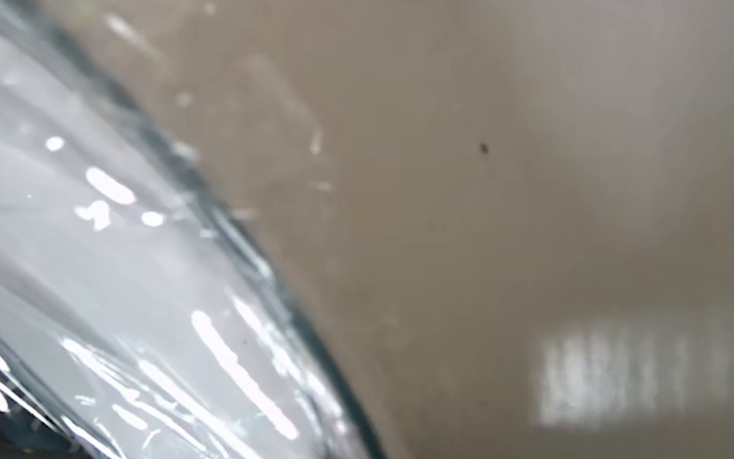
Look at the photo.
How far away from the viewer does the spot at (x=511, y=456) sit, in centimeters? Return JSON. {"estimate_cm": 8.4}
Let me know the depth of the spot at (x=81, y=387). Use centimeters. Return JSON. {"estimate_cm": 15.6}
If you stretched a string from the spot at (x=511, y=456) straight to the spot at (x=542, y=57), how long would it be, in centimeters? Return JSON. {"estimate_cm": 5.6}
Say the depth of the spot at (x=452, y=388). Use centimeters. Return JSON. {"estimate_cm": 8.7}
The spot at (x=570, y=125) — depth, in centimeters? Return JSON. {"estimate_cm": 6.4}
Depth reading at the spot at (x=497, y=196), in centimeters? Return JSON. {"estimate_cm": 7.3}
